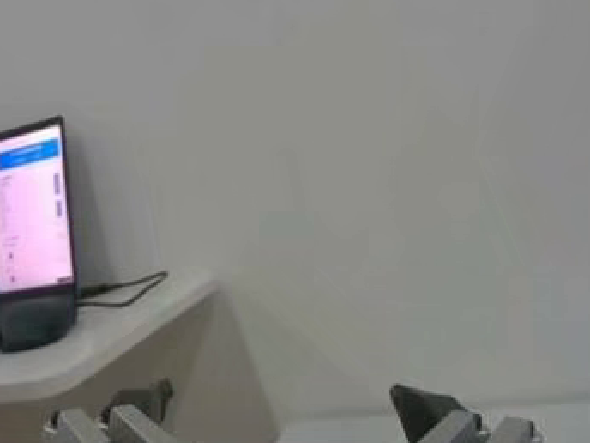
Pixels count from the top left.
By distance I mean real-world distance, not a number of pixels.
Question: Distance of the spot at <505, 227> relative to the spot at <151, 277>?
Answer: approximately 0.46 meters

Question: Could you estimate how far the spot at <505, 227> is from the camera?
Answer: approximately 0.66 meters

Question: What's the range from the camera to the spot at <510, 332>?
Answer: approximately 0.67 meters

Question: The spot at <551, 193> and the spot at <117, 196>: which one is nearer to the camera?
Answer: the spot at <551, 193>

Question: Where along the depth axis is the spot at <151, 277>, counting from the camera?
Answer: approximately 0.77 meters

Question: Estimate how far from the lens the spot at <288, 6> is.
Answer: approximately 0.70 meters

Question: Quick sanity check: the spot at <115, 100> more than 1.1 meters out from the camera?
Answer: no

